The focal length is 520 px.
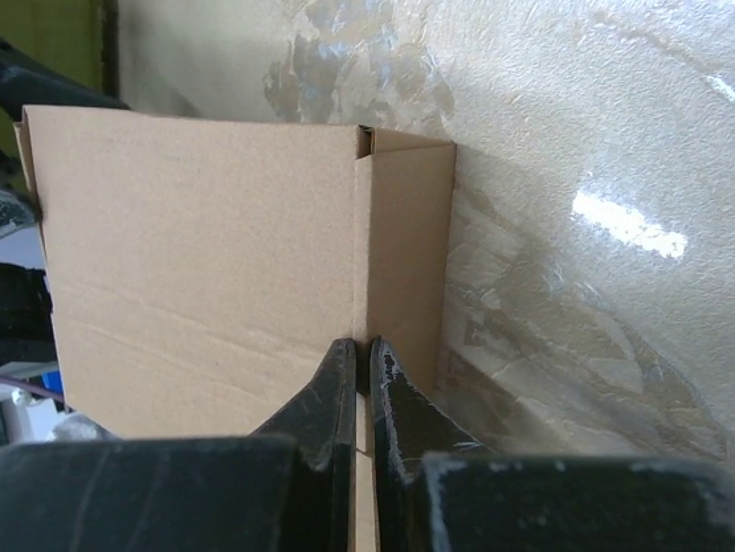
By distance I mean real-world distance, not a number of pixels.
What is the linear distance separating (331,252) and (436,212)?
0.041m

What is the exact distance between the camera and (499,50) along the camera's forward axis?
5.83 inches

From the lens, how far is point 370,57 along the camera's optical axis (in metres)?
0.192

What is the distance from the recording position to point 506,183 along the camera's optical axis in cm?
15.4

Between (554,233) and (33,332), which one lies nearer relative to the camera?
(554,233)

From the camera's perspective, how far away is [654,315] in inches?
4.94

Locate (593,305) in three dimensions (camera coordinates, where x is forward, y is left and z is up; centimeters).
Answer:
(13.8, -6.0, -0.8)

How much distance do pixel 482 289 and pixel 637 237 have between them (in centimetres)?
5.2

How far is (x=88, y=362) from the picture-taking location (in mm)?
239

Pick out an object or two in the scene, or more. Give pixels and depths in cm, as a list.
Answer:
- box (203, 277): 17.5 cm

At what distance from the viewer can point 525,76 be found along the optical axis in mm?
143

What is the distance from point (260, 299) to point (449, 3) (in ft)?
0.353

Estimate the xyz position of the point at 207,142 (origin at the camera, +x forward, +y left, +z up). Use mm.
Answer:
(160, 49, 41)

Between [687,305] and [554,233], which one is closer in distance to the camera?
[687,305]

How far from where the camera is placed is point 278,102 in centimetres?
24.8

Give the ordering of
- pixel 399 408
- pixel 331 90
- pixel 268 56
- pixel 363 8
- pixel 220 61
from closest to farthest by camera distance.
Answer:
pixel 399 408
pixel 363 8
pixel 331 90
pixel 268 56
pixel 220 61

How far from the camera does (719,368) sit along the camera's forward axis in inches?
4.56

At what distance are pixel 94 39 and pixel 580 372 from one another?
0.461 m
